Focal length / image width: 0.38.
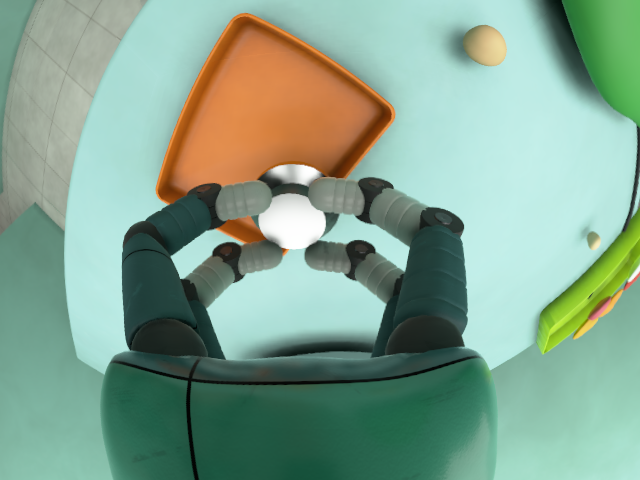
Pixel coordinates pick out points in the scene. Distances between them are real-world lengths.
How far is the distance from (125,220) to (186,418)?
0.276 meters

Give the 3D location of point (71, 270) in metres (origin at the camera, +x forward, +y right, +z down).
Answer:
(0.252, -0.425, 0.052)

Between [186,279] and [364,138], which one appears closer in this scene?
[186,279]

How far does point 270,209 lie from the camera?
0.379ft

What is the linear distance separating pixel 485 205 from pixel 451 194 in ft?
0.175

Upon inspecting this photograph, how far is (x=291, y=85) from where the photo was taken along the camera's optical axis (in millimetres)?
149

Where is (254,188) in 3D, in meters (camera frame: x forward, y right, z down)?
(0.098, -0.028, -0.022)

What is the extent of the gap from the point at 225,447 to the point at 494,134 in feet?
0.873

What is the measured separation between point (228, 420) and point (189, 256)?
25.8 cm

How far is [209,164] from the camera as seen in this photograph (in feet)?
0.594

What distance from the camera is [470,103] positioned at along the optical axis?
15.7 cm

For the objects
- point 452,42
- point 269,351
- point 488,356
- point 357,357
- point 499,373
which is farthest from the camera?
point 499,373

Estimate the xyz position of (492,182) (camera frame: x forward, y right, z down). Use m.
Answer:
(0.204, 0.182, -0.061)

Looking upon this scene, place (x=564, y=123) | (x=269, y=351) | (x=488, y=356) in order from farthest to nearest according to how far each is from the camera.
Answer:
(x=488, y=356)
(x=269, y=351)
(x=564, y=123)

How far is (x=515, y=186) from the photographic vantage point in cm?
20.6

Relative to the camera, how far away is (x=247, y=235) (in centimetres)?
21.1

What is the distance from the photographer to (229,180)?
191 millimetres

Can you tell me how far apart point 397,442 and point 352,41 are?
201 mm

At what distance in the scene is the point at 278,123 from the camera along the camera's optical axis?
6.53 inches

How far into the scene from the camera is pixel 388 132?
176 mm

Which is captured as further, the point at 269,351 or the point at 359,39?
the point at 269,351

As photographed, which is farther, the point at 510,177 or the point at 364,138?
the point at 510,177

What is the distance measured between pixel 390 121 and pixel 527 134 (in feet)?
0.564
